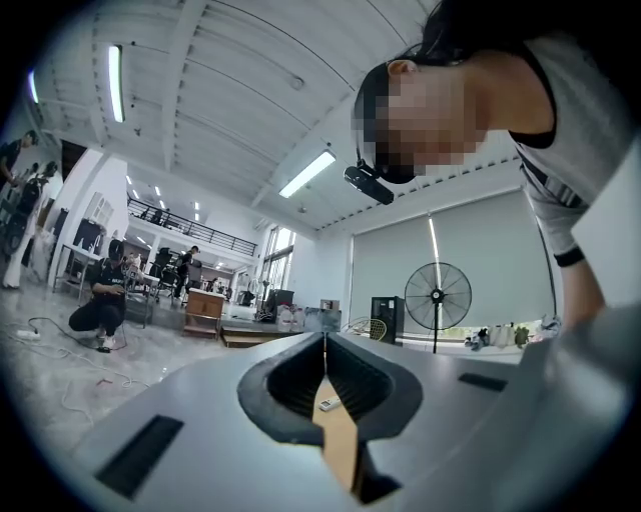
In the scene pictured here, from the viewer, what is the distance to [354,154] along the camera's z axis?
1891mm

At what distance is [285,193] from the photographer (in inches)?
92.93

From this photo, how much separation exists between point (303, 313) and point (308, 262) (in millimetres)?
1492

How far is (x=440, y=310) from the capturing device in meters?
1.486

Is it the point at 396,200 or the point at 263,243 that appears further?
the point at 263,243

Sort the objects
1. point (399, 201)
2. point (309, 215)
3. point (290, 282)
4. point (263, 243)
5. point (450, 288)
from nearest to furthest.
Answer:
1. point (450, 288)
2. point (399, 201)
3. point (309, 215)
4. point (290, 282)
5. point (263, 243)

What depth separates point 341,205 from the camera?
3088 mm

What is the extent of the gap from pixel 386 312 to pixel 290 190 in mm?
2332

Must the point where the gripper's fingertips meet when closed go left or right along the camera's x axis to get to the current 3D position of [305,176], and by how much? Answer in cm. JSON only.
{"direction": "left", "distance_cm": 24.5}

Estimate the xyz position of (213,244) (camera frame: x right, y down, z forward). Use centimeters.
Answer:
(-465.4, -56.2, 560.8)

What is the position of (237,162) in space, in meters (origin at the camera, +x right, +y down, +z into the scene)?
(-1.447, -1.629, 2.117)

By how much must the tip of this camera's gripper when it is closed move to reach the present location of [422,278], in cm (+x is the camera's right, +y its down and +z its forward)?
(122.0, 20.6, 154.5)

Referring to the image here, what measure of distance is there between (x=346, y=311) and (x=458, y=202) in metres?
2.957

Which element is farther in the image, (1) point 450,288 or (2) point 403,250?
(2) point 403,250

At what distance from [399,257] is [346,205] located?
1.513m

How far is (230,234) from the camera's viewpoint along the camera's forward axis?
6103mm

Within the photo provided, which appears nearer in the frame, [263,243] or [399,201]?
[399,201]

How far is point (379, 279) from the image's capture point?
2.826 m

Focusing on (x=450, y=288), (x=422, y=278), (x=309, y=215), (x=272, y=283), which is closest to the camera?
(x=450, y=288)

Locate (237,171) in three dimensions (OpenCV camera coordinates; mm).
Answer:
(-1543, -1573, 2307)

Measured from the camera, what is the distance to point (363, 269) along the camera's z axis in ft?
10.337

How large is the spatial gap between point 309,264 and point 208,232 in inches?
204.08

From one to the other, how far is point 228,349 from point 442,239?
3813 mm

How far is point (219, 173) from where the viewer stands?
7.622 ft

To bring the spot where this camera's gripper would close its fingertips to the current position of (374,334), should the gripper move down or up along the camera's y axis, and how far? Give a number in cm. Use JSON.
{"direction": "down", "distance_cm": 101.3}

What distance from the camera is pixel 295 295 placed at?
14.054 feet

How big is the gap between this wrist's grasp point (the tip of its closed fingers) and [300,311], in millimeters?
3479
